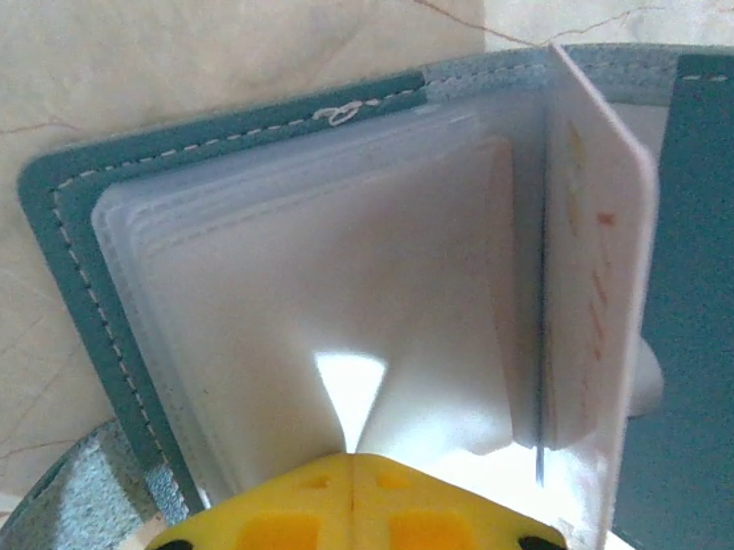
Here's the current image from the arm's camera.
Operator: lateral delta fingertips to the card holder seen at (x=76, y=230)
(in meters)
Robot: It's 0.036 meters to the left.
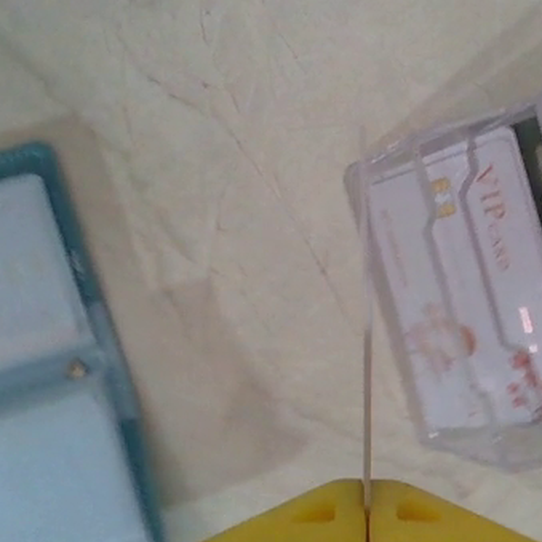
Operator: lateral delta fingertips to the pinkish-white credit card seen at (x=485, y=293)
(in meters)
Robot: It's 0.037 meters to the right.
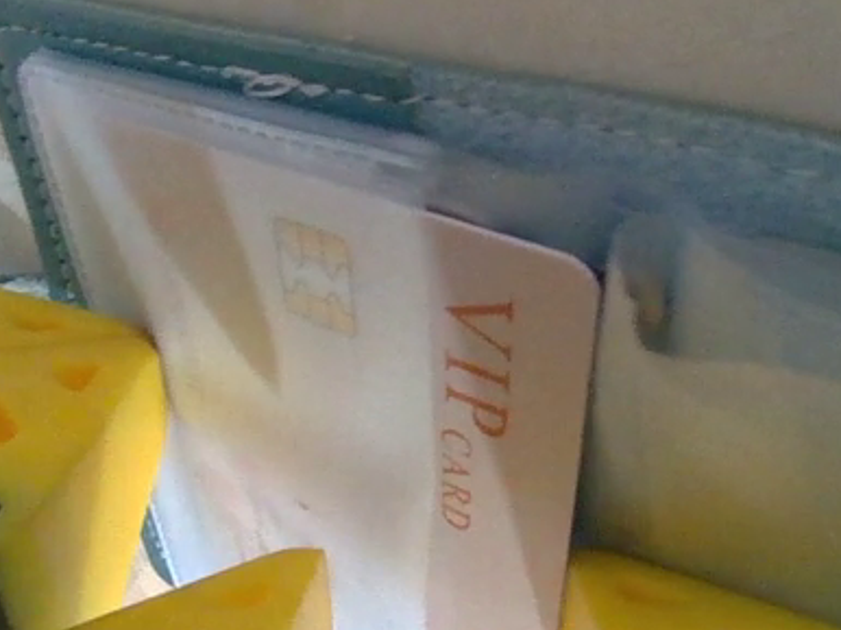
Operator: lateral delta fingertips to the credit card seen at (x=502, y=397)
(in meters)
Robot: It's 0.005 meters to the right.
